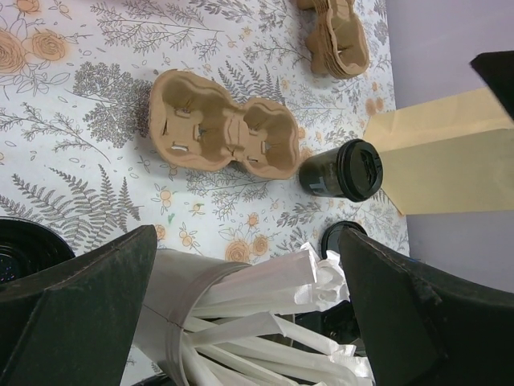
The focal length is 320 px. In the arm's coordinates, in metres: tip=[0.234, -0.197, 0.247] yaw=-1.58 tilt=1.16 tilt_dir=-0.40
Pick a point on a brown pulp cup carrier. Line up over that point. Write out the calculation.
Brown pulp cup carrier: pixel (201, 130)
Where the gripper would land: (104, 235)
Gap right in the picture ~ 0.105 m
Gap up in the picture ~ 0.131 m
Picture right, in the arm's axes = (cos(yaw), sin(yaw)) = (cos(-1.58), sin(-1.58)) = (-0.009, -1.000)
Picture up, in the arm's axes = (-sin(yaw), cos(yaw)) = (1.000, -0.009)
Move = gap right * picture right + gap up * picture up = 0.105 * (-0.009, -1.000) + 0.131 * (1.000, -0.009) = (0.130, -0.106) m
Target = tip + move = (0.234, -0.197) + (0.130, -0.106) = (0.364, -0.303) m
Length of the move = sqrt(0.130**2 + (-0.106)**2) = 0.168 m
Lined up before the move (within 0.02 m)? 0.168 >= 0.02, so no
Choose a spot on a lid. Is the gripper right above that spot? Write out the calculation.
Lid: pixel (359, 162)
Where the gripper would land: (104, 235)
Gap right in the picture ~ 0.293 m
Gap up in the picture ~ 0.101 m
Picture right, in the arm's axes = (cos(yaw), sin(yaw)) = (cos(-1.58), sin(-1.58)) = (-0.009, -1.000)
Picture up, in the arm's axes = (-sin(yaw), cos(yaw)) = (1.000, -0.009)
Move = gap right * picture right + gap up * picture up = 0.293 * (-0.009, -1.000) + 0.101 * (1.000, -0.009) = (0.098, -0.294) m
Target = tip + move = (0.234, -0.197) + (0.098, -0.294) = (0.332, -0.491) m
Length of the move = sqrt(0.098**2 + (-0.294)**2) = 0.310 m
Lined up (within 0.02 m)? 0.310 >= 0.02, so no
